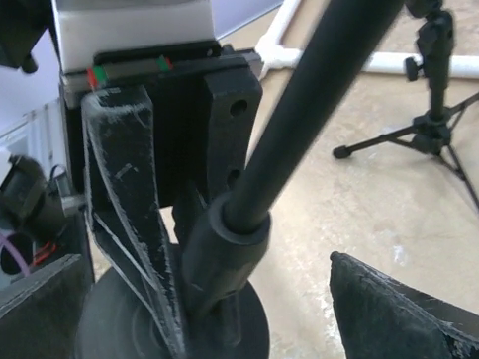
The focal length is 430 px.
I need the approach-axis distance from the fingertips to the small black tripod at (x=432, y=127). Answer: About 10.1 in.
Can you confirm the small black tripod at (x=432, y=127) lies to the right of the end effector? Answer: Yes.
